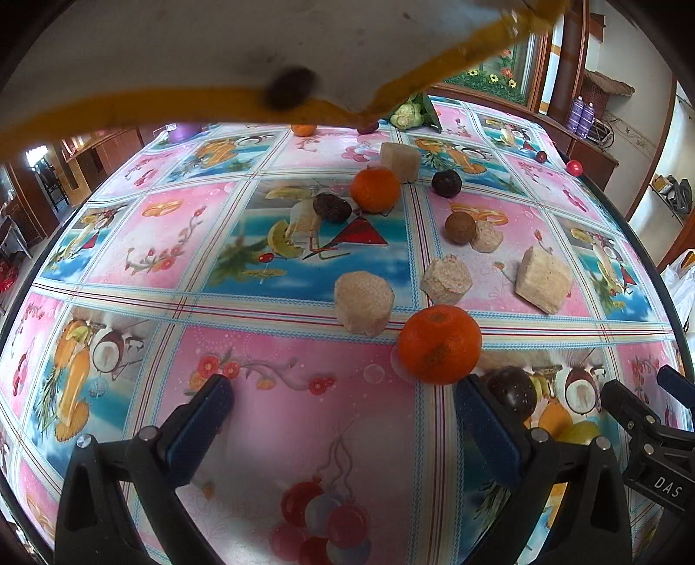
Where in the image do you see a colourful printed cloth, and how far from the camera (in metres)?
[278,391], 0.111 metres

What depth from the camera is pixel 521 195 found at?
217 mm

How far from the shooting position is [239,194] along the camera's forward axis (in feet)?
0.668

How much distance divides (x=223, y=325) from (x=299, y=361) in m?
0.047

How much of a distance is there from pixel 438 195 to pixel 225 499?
24.5cm

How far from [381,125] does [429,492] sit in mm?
398

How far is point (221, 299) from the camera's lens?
14.0 cm

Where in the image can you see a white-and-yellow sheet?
[217,57]

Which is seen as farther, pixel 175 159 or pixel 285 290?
pixel 175 159

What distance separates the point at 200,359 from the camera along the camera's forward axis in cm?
11.9

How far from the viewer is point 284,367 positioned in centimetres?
11.8

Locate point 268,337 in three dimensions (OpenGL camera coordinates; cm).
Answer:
(-3.7, -1.9, -12.7)

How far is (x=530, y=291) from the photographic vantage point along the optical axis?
0.422 feet

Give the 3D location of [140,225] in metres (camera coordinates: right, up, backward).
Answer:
(-0.187, 0.068, -0.187)

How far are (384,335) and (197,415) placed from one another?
9.0 centimetres

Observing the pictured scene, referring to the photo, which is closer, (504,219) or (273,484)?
(273,484)

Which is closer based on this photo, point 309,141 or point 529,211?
point 529,211

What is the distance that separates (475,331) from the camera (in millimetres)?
97

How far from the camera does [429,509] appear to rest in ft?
0.258

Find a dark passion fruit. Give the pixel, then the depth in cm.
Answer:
(513,389), 9.0 cm
